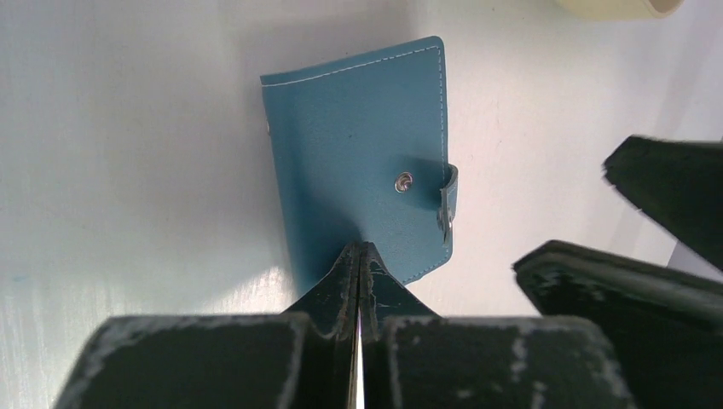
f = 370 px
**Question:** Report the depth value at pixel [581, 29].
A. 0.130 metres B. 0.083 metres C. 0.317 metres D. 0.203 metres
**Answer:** D. 0.203 metres

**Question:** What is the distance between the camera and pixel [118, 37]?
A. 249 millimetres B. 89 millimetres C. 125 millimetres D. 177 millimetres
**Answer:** B. 89 millimetres

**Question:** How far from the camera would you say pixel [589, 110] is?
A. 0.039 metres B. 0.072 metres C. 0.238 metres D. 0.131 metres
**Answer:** C. 0.238 metres

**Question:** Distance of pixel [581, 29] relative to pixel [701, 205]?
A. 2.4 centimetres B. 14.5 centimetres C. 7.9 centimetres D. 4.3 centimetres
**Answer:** B. 14.5 centimetres

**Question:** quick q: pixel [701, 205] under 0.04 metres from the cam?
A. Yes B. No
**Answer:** B. No

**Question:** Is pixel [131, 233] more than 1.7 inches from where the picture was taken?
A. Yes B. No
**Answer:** A. Yes

